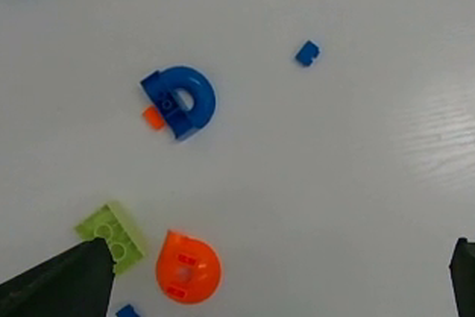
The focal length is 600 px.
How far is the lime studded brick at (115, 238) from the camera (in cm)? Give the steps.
Real size ≈ 4.5 cm
Opposite edges: (94, 212), (134, 263)
Size in pixels = √((134 - 94)² + (263 - 212)²) = 65 px
Depth = focal length × real size / size in pixels = 600 × 4.5 / 65 = 41.5 cm
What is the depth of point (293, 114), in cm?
42.1
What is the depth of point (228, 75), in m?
0.424
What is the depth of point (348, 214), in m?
0.419
